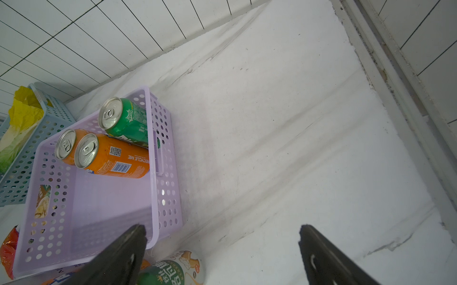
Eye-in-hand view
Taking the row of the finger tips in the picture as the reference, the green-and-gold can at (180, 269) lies below it.
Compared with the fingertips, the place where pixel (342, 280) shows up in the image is lower.
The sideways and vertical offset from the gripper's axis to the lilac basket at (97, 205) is 29.4 cm left and 20.2 cm down.
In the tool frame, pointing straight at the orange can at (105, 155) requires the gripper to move down.
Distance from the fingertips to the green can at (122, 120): 24.4 cm.
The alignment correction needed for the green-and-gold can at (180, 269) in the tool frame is 5.9 cm left and 15.5 cm down.
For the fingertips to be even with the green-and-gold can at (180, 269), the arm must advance 6.0 cm.
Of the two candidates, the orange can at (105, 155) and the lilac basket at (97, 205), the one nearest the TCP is the orange can.
